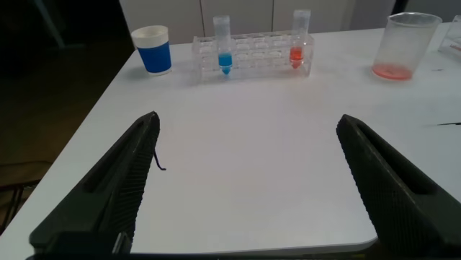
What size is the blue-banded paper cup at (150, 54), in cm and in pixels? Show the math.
Physical size ≈ 10.7 cm
Endpoints: (148, 26), (153, 75)
Apparent size = sqrt((153 - 148)^2 + (75 - 26)^2) = 49 px
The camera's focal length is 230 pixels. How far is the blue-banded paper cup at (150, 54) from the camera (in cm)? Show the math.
Depth = focal length * physical size / apparent size = 230 * 10.7 / 49 = 50.2 cm
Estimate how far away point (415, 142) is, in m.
0.323
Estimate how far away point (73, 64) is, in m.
2.565
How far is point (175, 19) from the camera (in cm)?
126.2
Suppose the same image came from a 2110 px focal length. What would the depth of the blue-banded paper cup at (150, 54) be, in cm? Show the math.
Depth = focal length * physical size / apparent size = 2110 * 10.7 / 49 = 460.8 cm
